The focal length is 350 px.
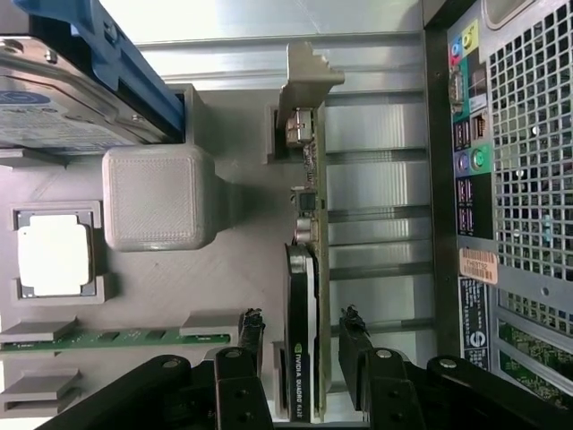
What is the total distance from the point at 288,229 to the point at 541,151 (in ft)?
0.470

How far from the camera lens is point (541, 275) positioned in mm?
157

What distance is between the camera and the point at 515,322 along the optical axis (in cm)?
20.0

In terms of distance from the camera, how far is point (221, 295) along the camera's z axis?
9.29 inches

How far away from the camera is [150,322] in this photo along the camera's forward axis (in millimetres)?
234

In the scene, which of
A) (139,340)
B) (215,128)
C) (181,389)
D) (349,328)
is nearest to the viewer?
(181,389)

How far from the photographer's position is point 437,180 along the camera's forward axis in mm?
225

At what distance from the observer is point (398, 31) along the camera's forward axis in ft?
0.784

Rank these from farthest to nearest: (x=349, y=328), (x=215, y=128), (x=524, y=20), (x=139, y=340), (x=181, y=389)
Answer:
(x=215, y=128) > (x=139, y=340) > (x=524, y=20) > (x=349, y=328) > (x=181, y=389)

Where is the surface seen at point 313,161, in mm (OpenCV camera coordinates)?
(13, -27, 165)

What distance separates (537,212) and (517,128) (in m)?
0.041

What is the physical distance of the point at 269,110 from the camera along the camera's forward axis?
0.634 ft

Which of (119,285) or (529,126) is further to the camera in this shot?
(119,285)

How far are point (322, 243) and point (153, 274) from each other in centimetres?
12.6

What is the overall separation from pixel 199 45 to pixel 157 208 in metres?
0.185

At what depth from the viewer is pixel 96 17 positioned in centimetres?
9.5

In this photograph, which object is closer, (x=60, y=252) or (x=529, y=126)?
(x=529, y=126)

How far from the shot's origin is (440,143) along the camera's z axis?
22.4 cm

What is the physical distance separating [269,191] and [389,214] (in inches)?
3.29

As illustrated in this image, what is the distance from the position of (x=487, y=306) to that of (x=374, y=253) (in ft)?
0.260

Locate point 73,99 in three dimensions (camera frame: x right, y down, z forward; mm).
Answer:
(-73, -41, 121)

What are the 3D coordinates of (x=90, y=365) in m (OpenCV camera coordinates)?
(-0.130, 0.097, 0.232)
